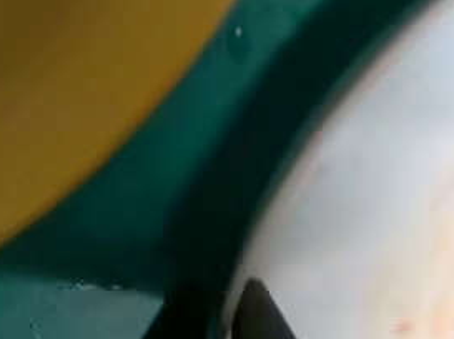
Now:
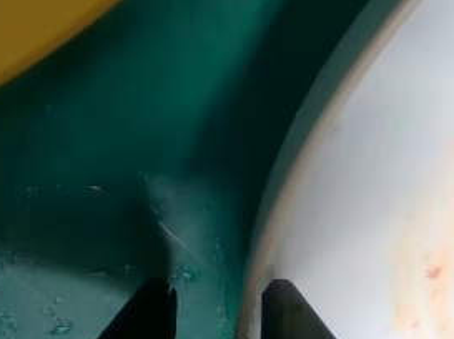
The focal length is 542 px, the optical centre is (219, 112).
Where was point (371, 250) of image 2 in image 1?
[374, 321]
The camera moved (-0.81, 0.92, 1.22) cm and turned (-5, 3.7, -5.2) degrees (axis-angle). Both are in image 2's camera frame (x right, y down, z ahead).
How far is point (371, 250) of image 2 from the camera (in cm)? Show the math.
Same point in image 1: (374, 321)
Lens distortion: small
Corrected for the turn = (374, 321) rotated by (5, -3.7, 5.2) degrees = (316, 277)
Disparity in x = 316 - 371 = -55 px
Pixels from centre = 316 - 219 = 97 px
Depth = (focal length · move right - pixels from centre · move ahead) / disparity = (542 · (-0.81) - 97 · 1.22) / (-55) = (-439.02 - 118.34) / (-55) = -557.36 / (-55) = 10.1 cm
